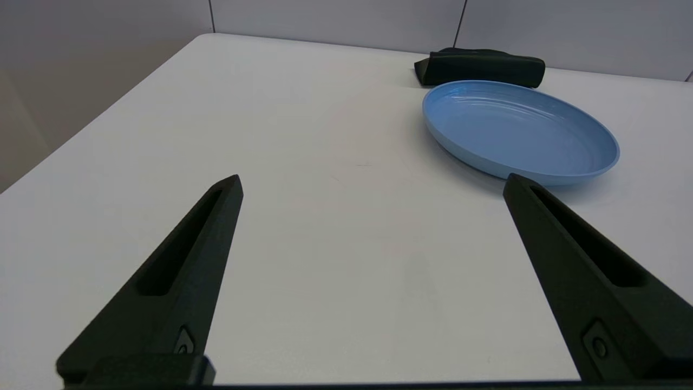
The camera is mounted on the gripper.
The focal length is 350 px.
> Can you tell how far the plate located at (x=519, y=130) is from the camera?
about 40.0 centimetres
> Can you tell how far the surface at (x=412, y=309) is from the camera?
about 22.1 centimetres
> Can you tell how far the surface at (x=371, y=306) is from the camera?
about 22.0 centimetres
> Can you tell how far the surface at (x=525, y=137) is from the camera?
about 38.8 centimetres
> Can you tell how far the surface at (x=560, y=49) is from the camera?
about 56.9 centimetres
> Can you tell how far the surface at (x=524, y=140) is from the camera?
about 38.4 centimetres
